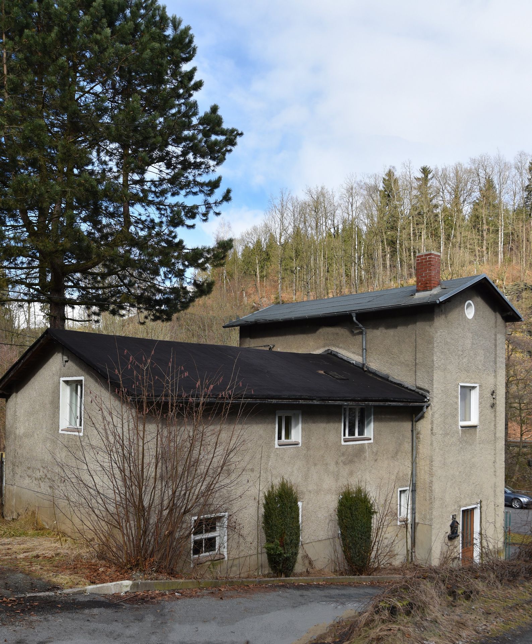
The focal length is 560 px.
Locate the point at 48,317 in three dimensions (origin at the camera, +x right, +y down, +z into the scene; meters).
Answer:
(-6.87, -0.14, 17.56)

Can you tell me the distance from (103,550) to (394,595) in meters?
4.56

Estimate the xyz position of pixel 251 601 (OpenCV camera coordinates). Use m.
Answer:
(-0.19, 3.80, 7.57)

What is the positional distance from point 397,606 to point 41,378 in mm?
9609

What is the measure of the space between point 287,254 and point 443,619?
44.2 metres

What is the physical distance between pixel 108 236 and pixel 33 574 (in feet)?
32.9

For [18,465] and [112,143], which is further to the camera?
[112,143]

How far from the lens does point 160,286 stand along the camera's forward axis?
17.0m

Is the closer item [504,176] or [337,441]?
[337,441]

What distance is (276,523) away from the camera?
1156 cm

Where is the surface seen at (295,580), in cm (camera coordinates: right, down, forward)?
(54, 478, 1027)

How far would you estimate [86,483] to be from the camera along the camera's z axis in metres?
10.7

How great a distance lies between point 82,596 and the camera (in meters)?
6.89

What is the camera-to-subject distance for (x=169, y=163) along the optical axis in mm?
16938

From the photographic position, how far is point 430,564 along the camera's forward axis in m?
8.06

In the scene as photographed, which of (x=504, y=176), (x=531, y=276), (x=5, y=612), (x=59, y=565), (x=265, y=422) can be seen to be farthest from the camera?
(x=504, y=176)

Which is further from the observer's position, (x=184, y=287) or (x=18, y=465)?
(x=184, y=287)

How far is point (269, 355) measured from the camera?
15.6m

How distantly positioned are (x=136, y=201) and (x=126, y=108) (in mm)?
2493

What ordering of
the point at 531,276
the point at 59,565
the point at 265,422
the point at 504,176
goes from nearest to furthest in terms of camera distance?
the point at 59,565
the point at 265,422
the point at 531,276
the point at 504,176

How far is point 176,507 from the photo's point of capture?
8.48 metres

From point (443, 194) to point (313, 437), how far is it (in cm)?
4398

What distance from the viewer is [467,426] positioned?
16547mm
